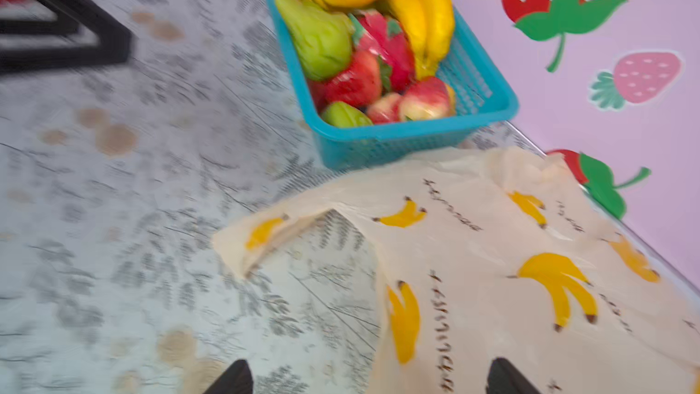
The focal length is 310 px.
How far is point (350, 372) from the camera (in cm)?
28.5
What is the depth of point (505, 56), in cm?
50.9
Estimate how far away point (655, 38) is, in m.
0.381
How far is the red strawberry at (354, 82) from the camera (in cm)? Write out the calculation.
Physical size ≈ 5.0 cm
Edge pixels: (343, 71), (374, 101)
Size in pixels = √((374 − 343)² + (101 − 71)²) = 43 px
Distance = focal length × physical size ÷ size in pixels = 310 × 5.0 ÷ 43 = 36.0 cm
